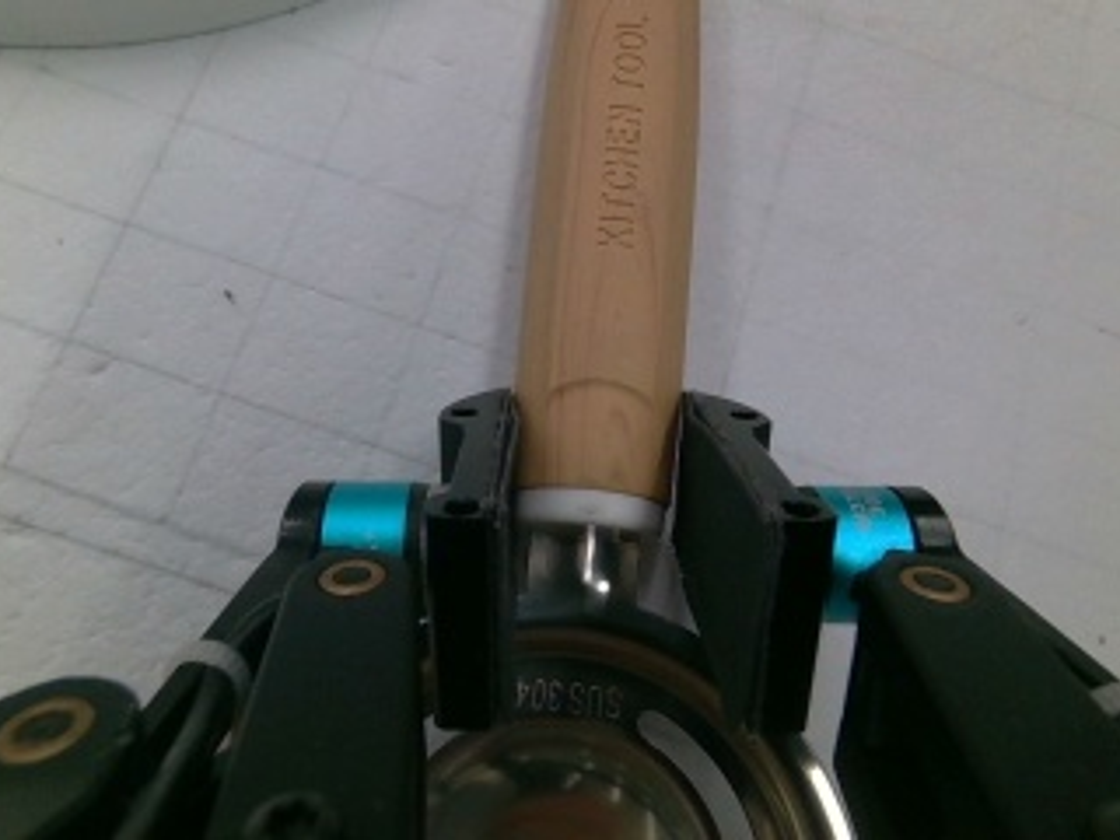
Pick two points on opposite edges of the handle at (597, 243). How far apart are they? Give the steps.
Real span ≈ 1.9 cm
Edges: (531, 238), (691, 252)
Span in the image = √((691 - 531)² + (252 - 238)²) = 161 px
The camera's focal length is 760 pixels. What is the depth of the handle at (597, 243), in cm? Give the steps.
Distance from the camera = focal length · real span / span in the image = 760 · 1.9 / 161 = 9.0 cm
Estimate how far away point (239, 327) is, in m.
0.113
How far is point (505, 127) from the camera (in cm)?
12.4
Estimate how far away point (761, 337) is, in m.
0.120
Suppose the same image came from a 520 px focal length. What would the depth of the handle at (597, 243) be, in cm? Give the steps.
Distance from the camera = focal length · real span / span in the image = 520 · 1.9 / 161 = 6.1 cm
